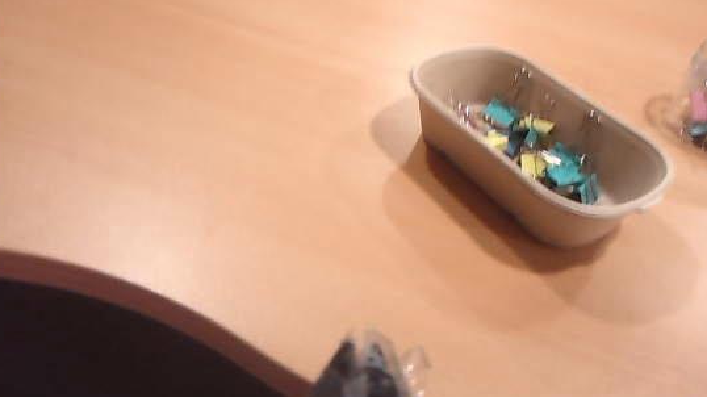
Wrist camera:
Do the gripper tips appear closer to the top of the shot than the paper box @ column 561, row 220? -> no
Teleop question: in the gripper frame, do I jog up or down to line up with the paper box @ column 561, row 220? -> down
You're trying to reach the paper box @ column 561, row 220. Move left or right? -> right
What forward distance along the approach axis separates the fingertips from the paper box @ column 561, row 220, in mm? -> 214
